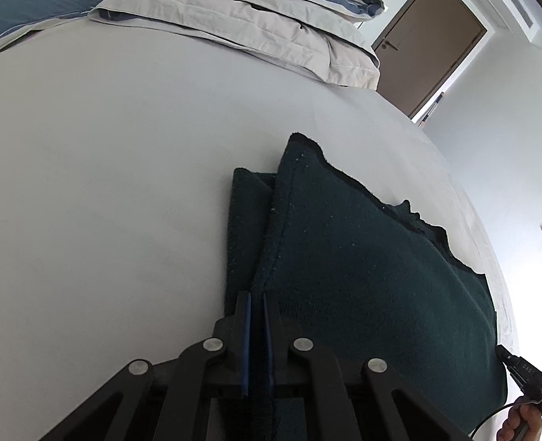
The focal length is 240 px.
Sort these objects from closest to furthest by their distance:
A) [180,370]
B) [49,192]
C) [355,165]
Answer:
[180,370] → [49,192] → [355,165]

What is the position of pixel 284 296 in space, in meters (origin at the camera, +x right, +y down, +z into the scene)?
(0.008, 0.042, 0.128)

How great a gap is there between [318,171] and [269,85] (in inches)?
9.50

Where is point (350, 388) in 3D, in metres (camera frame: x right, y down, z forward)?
(0.026, 0.052, 0.060)

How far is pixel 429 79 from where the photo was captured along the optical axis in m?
1.95

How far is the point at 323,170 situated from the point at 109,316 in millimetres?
194

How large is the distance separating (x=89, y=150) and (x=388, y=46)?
2.79m

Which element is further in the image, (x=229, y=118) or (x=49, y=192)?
(x=229, y=118)

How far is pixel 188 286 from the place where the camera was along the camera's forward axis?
121mm

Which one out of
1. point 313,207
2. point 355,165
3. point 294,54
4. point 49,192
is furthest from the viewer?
point 294,54

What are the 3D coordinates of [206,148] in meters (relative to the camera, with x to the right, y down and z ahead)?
(-0.054, -0.061, 0.193)

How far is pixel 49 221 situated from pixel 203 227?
10.0 cm

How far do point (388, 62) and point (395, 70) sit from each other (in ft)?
0.40

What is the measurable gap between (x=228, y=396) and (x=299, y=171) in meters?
0.17

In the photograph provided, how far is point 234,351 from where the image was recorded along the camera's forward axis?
7.2cm

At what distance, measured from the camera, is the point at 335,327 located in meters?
0.13

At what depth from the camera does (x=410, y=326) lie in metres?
0.14

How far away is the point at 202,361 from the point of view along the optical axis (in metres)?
0.06

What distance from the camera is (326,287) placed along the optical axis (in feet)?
0.46

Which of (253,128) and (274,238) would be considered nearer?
(274,238)

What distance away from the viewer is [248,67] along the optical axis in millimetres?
377

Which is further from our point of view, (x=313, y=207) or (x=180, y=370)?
(x=313, y=207)

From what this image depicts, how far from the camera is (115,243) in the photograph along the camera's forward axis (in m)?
0.11
